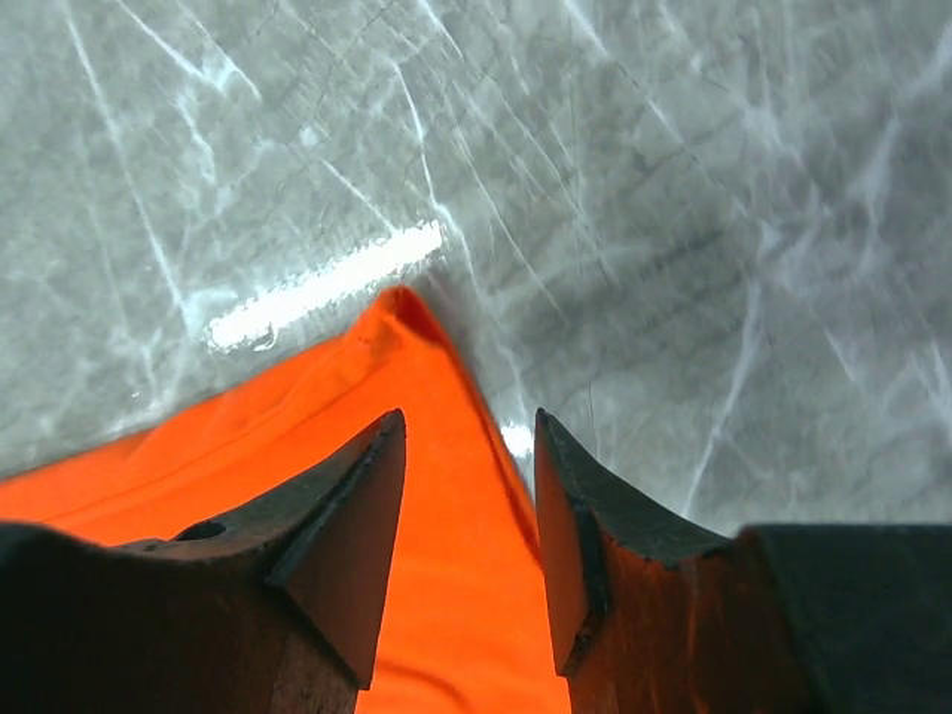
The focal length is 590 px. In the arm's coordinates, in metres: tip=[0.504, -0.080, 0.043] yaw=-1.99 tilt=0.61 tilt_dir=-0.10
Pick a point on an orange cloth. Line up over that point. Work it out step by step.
Orange cloth: at (464, 635)
Going straight down, the gripper lands at: (491, 388)
Offset right in the image ≈ -0.010 m
Offset up in the image ≈ -0.095 m
Image right, in the arm's axes = (cos(yaw), sin(yaw)) = (cos(-1.99), sin(-1.99)) = (-0.407, -0.913)
Image up, in the arm's axes = (-sin(yaw), cos(yaw)) = (0.913, -0.407)
Move = offset right × image right + offset up × image up = -0.010 × (-0.407, -0.913) + (-0.095) × (0.913, -0.407) = (-0.083, 0.048) m
Target = tip + move = (0.504, -0.080) + (-0.083, 0.048) = (0.421, -0.032) m
Length of the move = √((-0.083)² + 0.048²) = 0.096 m
Lined up before moving (within 0.02 m)? 0.096 ≥ 0.02, so no
